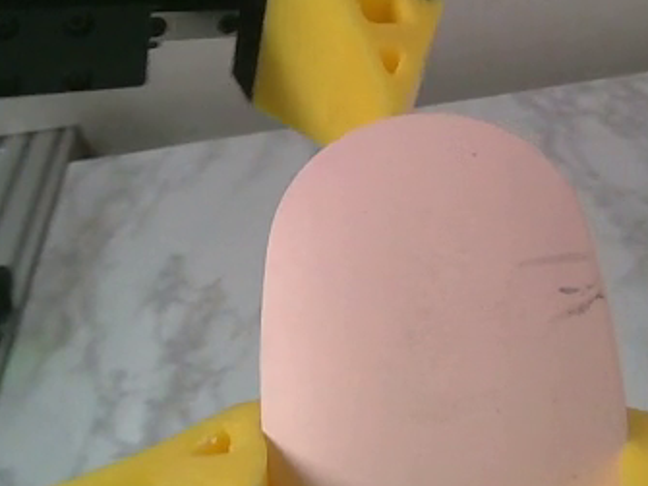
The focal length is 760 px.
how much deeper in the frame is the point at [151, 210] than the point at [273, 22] 53.6 cm
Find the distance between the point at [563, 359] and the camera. 8.4 cm
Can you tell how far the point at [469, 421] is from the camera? 8.2 cm
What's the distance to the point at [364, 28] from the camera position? 14.5 cm
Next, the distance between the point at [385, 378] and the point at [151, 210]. 64.5 cm
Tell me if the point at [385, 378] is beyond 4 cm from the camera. Yep
